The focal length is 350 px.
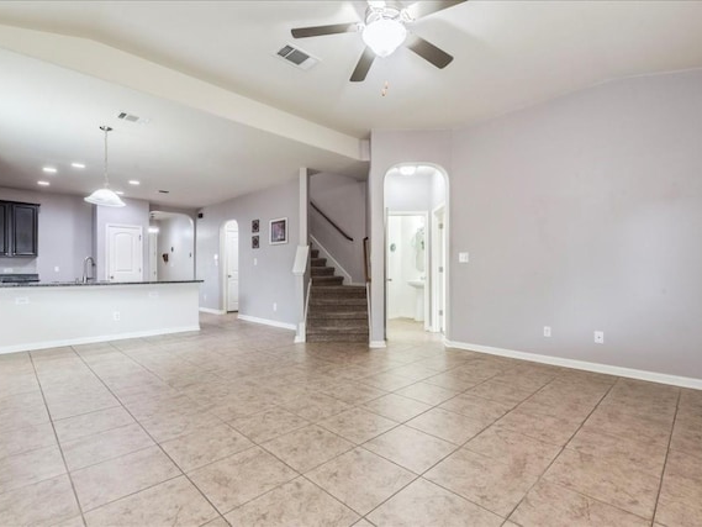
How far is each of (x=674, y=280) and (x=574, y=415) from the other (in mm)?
1798

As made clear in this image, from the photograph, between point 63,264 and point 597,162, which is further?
point 63,264

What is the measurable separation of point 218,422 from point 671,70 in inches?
195

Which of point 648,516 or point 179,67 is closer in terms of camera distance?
point 648,516

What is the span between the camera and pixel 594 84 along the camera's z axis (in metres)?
3.65

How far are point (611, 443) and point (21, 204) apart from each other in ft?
29.4

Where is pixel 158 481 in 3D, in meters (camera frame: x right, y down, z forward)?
(-0.98, 1.11, 1.72)

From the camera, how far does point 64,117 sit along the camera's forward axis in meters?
3.50

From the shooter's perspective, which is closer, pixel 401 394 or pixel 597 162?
pixel 401 394

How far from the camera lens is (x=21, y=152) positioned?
4483 millimetres

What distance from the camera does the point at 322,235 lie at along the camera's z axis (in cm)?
738

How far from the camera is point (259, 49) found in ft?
9.54

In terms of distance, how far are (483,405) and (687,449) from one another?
1.15 meters

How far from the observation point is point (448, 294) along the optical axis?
4.79m

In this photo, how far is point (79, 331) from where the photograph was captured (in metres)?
4.87

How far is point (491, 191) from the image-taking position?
14.5ft

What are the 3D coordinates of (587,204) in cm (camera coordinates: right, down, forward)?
(248, -62, 375)

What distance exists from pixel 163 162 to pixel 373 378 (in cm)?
437

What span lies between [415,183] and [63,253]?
7237 millimetres

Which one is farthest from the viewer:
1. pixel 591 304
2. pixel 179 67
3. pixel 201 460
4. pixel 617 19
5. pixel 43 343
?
pixel 43 343

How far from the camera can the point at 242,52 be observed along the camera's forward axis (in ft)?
9.63

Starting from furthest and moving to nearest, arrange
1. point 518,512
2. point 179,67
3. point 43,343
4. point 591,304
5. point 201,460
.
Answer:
1. point 43,343
2. point 591,304
3. point 179,67
4. point 201,460
5. point 518,512

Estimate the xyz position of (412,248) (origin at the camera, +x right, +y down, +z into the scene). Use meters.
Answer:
(1.31, -0.32, 7.54)
